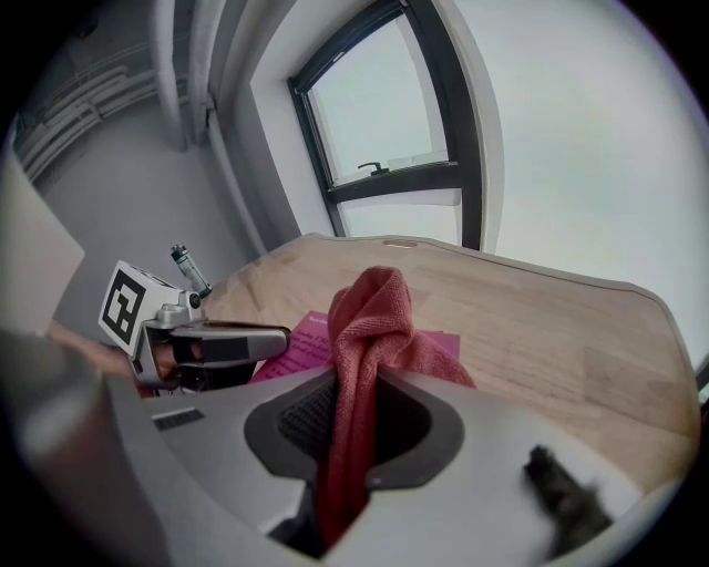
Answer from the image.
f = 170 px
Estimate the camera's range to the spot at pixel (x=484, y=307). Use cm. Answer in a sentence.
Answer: In this image, the depth of the spot at pixel (x=484, y=307) is roughly 20.4 cm.
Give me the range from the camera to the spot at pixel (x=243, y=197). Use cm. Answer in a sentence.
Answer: The spot at pixel (x=243, y=197) lies at roughly 122.4 cm from the camera.
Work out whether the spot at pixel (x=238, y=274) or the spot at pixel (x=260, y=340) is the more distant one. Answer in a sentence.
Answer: Of the spot at pixel (x=238, y=274) and the spot at pixel (x=260, y=340), the one farther from the camera is the spot at pixel (x=238, y=274).
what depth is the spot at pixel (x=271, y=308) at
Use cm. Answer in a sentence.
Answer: Relative to the camera, the spot at pixel (x=271, y=308) sits at a depth of 36.3 cm.
